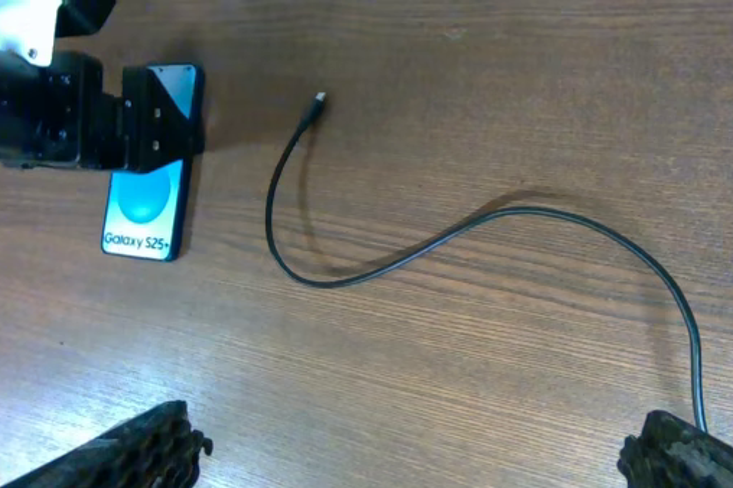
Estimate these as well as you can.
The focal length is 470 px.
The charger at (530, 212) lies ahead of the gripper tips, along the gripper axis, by 20.3 cm.
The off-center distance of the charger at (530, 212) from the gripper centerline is 6.7 cm to the right.
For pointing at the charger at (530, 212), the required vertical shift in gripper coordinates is down.
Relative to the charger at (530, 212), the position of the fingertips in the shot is lower.
